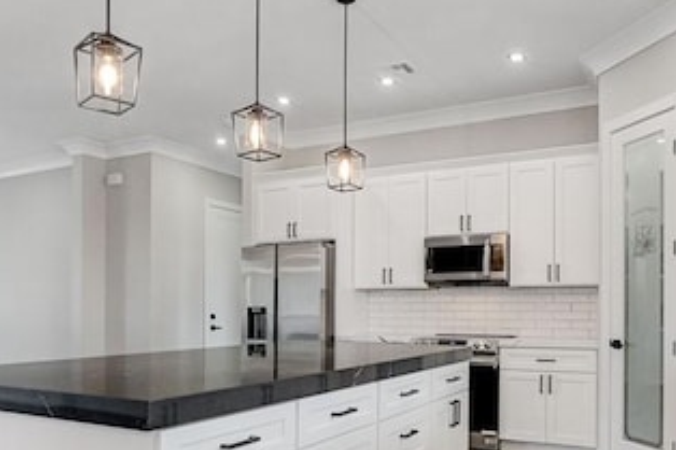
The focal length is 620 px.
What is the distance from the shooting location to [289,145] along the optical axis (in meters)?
6.59

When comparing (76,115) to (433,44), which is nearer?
(433,44)

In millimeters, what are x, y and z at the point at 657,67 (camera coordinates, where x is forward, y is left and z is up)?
(4036, -2056, 985)

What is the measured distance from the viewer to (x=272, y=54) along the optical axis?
15.4 feet

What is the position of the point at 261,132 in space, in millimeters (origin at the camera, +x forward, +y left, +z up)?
(2942, 340, 404)

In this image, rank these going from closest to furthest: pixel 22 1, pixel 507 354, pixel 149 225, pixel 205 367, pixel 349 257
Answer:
pixel 205 367
pixel 22 1
pixel 507 354
pixel 349 257
pixel 149 225

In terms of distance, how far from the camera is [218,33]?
439cm

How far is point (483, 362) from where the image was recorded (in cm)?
476

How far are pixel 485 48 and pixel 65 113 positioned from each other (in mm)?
3972

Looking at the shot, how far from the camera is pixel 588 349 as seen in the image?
14.6 ft

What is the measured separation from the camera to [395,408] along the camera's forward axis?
8.71 ft

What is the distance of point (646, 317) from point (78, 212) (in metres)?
5.81

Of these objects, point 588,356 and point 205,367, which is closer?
point 205,367

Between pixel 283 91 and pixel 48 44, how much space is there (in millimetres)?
1741

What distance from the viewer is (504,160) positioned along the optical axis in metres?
5.10

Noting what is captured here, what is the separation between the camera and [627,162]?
4251mm

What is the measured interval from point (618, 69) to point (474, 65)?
1013 mm

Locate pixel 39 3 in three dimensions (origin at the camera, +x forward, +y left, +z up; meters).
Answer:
(4.04, 1.77, 1.29)

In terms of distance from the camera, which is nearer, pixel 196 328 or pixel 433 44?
pixel 433 44

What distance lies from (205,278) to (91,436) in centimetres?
593

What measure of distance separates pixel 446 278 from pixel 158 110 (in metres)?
3.09

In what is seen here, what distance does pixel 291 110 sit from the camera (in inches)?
232

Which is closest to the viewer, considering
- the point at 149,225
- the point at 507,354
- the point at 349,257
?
the point at 507,354
